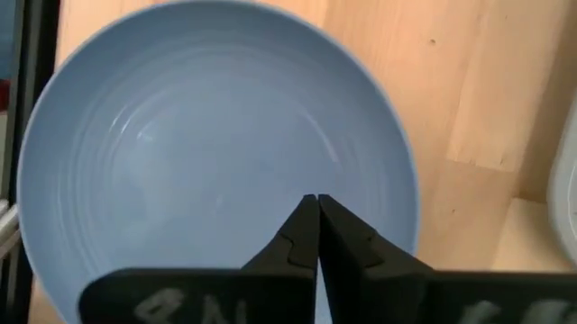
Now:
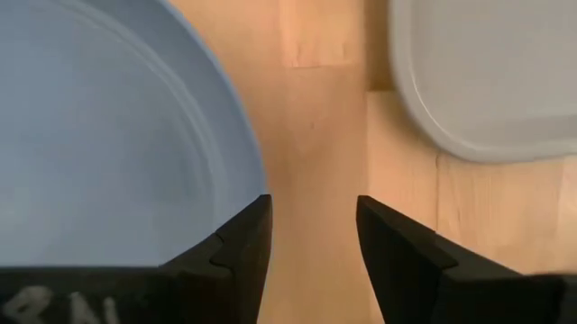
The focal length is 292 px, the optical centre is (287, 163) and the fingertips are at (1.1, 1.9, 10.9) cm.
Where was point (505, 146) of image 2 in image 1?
out of view
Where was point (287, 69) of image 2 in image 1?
[446, 161]
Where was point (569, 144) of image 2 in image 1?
out of view
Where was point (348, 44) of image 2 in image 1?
[507, 155]
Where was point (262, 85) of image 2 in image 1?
[422, 168]
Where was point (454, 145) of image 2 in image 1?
out of view
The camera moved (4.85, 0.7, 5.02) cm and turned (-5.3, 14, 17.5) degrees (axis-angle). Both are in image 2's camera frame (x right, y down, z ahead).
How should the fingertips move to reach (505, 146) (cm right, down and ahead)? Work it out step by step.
In image 1: out of view, so can't triangulate
Estimated depth ≈ 17.2 cm
Right of the camera ≈ 13.0 cm
Down from the camera ≈ -1.0 cm
Offset = (right, down, depth) - fingertips = (13.0, -1.0, 17.2) - (1.1, 1.9, 10.9) = (11.9, -2.9, 6.3) cm
If I closed now, would that point be between the fingertips? no
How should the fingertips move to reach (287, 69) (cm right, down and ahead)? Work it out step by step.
In image 1: (446, 161)
Lens distortion: small
With the camera's turn undone = (446, 161) rotated by (5.3, -14, -17.5) degrees = (354, 102)
Shift in x = 354 - 287 = 67 px
Pixels from centre = 354 - 287 = 67 px
Depth = (focal length * move right - pixels from centre * move ahead) / shift = (292 * 4.85 - 67 * 5.02) / 67 = (1416.2 - 336.34) / 67 = 1079.86 / 67 = 16.1 cm
Right of the camera = (x - centre x) * depth / focal length = (287 - 287) * 16.1 / 292 = 0.0 cm
Down from the camera = (y - centre y) * depth / focal length = (69 - 163) * 16.1 / 292 = -5.2 cm
Offset = (right, down, depth) - fingertips = (0.0, -5.2, 16.1) - (1.1, 1.9, 10.9) = (-1.1, -7.1, 5.2) cm
If I closed now, would that point be between the fingertips? no
